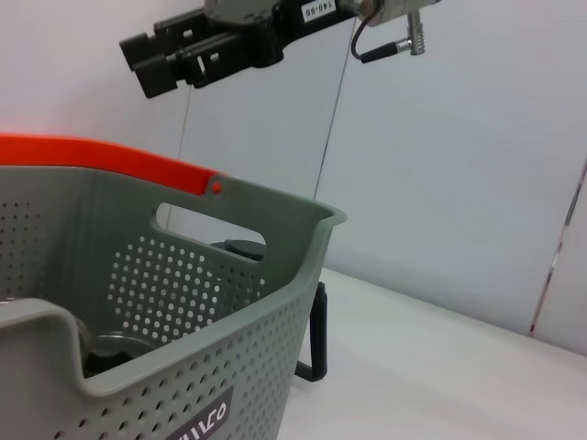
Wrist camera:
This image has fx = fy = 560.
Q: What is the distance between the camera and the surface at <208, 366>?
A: 255 mm, roughly.
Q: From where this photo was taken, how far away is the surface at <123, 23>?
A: Maybe 495 mm.
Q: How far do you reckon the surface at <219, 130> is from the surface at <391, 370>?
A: Looks like 339 mm.
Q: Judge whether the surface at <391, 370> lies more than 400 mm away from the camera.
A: Yes.
